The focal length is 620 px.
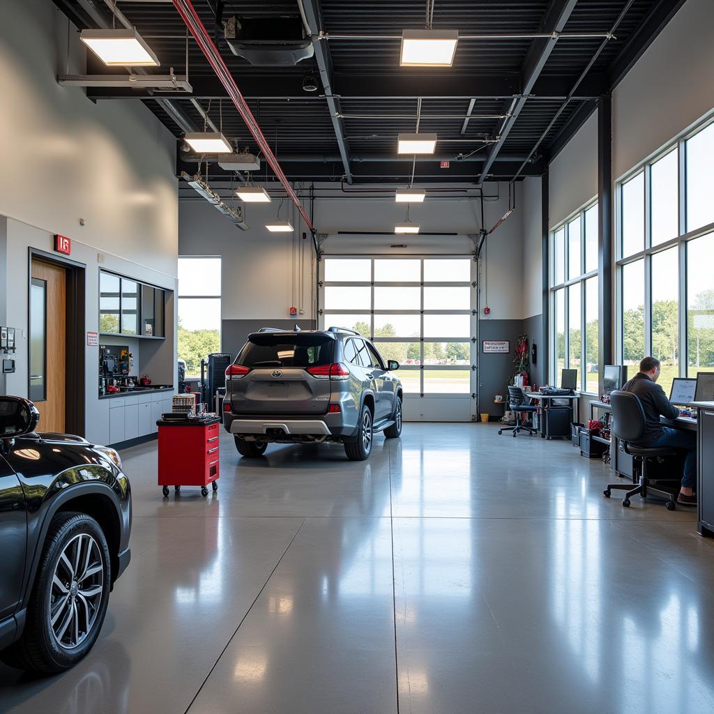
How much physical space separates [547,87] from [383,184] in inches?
235

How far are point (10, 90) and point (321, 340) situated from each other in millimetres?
4242

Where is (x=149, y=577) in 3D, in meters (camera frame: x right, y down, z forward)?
(-1.24, 1.32, 3.70)

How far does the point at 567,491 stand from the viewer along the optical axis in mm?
6371

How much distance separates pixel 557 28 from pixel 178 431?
6.17m

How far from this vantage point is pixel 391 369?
10266 mm

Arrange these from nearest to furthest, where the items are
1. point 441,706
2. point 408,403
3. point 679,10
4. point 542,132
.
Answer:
point 441,706, point 679,10, point 542,132, point 408,403

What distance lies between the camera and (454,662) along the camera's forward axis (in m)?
2.63

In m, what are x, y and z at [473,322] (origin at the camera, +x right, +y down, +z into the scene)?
(2.78, -0.82, 14.76)

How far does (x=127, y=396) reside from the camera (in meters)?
9.45

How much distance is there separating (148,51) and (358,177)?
8.03 m

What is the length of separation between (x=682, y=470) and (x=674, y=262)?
2.60m

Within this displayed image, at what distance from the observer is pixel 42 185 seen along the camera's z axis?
7.21 m

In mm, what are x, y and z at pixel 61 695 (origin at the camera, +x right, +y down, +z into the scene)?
(-1117, 1277, 2338)

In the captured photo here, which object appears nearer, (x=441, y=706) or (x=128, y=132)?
(x=441, y=706)

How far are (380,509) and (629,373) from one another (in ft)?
15.9

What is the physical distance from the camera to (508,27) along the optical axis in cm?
788

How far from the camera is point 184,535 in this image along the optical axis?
15.2ft

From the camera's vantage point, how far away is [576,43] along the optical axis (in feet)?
27.2

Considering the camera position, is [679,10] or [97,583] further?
[679,10]

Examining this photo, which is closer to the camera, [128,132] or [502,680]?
[502,680]

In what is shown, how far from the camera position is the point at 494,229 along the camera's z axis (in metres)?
14.5

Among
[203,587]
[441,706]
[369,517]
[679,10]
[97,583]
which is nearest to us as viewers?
[441,706]
